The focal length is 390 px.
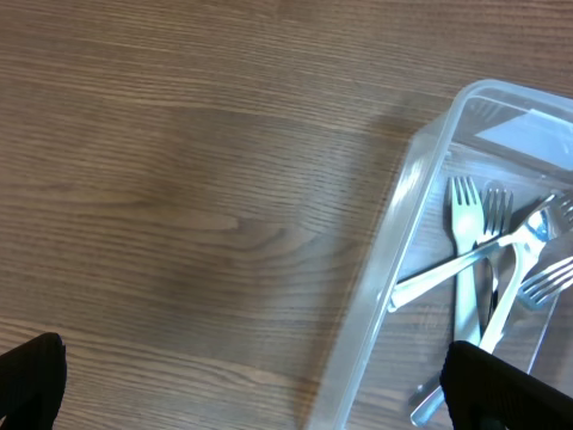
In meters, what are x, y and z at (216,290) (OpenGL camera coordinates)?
(-0.061, -0.065, -0.330)

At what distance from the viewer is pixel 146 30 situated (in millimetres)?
325

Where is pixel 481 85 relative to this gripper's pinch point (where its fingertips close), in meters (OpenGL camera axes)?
(0.134, 0.118, -0.165)

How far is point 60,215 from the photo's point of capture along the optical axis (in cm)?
32.2

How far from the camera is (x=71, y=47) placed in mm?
322

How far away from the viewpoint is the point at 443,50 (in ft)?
1.110

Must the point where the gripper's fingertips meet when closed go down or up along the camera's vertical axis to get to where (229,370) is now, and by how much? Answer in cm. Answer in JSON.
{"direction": "down", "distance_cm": 10.1}

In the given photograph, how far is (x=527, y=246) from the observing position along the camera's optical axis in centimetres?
33.5

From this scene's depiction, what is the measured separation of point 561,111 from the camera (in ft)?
0.817

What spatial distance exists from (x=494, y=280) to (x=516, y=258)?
0.024 metres

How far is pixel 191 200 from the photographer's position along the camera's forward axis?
328mm

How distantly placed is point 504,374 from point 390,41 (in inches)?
12.52

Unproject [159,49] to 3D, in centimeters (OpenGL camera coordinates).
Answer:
(-11.0, 14.2, -32.6)

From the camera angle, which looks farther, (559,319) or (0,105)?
(559,319)

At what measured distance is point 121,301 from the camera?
12.82 inches

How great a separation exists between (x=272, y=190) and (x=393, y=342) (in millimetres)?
166

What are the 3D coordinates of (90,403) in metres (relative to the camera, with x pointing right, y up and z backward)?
(-0.172, -0.165, -0.325)

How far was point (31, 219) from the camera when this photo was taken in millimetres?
321

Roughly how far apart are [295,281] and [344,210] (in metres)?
0.073

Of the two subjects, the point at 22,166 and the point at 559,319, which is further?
the point at 559,319

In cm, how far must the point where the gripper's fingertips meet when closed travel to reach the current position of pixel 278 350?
25.2

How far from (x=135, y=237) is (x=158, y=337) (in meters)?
0.089

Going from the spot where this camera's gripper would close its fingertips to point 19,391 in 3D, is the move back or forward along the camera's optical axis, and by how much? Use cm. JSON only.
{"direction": "back", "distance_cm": 2.2}

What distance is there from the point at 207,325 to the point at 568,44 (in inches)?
15.32
